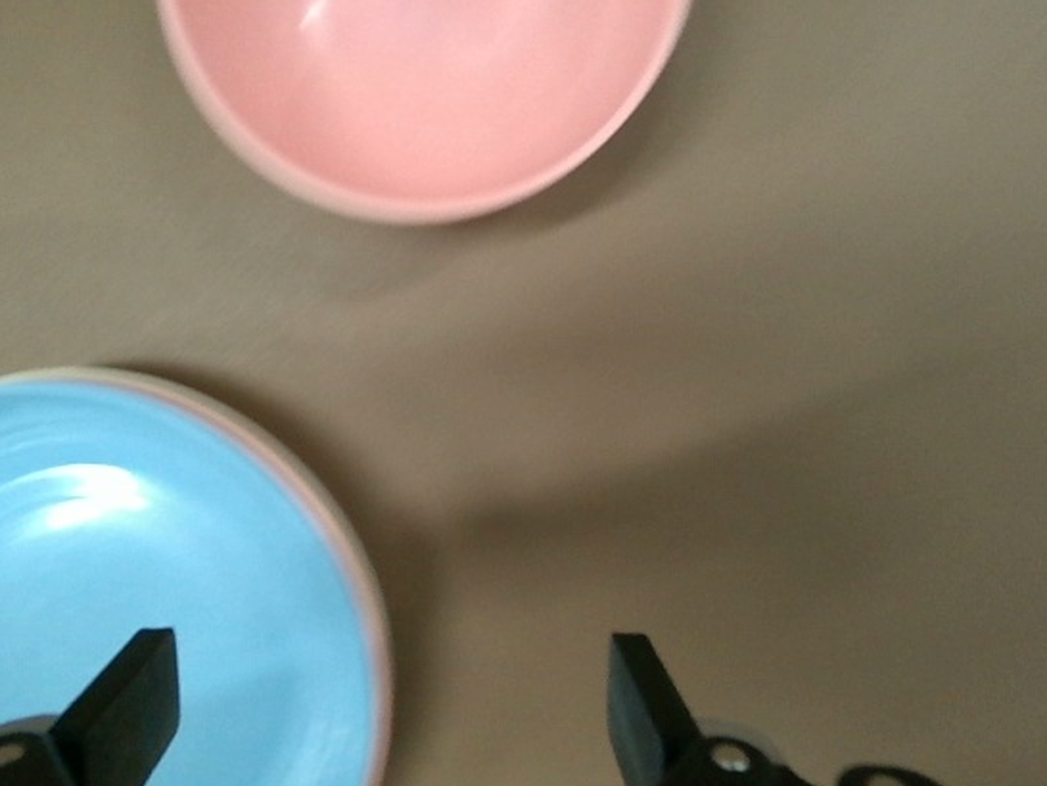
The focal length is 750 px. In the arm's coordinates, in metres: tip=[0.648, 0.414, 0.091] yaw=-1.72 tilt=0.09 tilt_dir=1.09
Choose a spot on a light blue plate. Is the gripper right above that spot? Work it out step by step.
Light blue plate: pixel (25, 522)
Going straight down, the gripper lands at: (439, 531)
Error right in the picture: about -0.140 m
Error up in the picture: about 0.006 m
Picture right, in the arm's axes = (cos(yaw), sin(yaw)) = (cos(-1.72), sin(-1.72)) = (-0.149, -0.989)
Picture up, in the arm's axes = (-sin(yaw), cos(yaw)) = (0.989, -0.149)
Move = error right * picture right + error up * picture up = -0.140 * (-0.149, -0.989) + 0.006 * (0.989, -0.149) = (0.027, 0.138) m
Target = tip + move = (0.648, 0.414) + (0.027, 0.138) = (0.675, 0.552) m
Length of the move = sqrt(0.027^2 + 0.138^2) = 0.141 m
Lined up (within 0.02 m)? 0.141 >= 0.02, so no
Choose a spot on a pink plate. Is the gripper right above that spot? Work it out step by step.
Pink plate: pixel (409, 71)
Going straight down, the gripper lands at: (439, 531)
Error right in the picture: about -0.006 m
Error up in the picture: about 0.150 m
Picture right, in the arm's axes = (cos(yaw), sin(yaw)) = (cos(-1.72), sin(-1.72)) = (-0.149, -0.989)
Picture up, in the arm's axes = (-sin(yaw), cos(yaw)) = (0.989, -0.149)
Move = error right * picture right + error up * picture up = -0.006 * (-0.149, -0.989) + 0.150 * (0.989, -0.149) = (0.149, -0.016) m
Target = tip + move = (0.648, 0.414) + (0.149, -0.016) = (0.797, 0.398) m
Length of the move = sqrt(0.149^2 + (-0.016)^2) = 0.150 m
Lined up (within 0.02 m)? 0.150 >= 0.02, so no
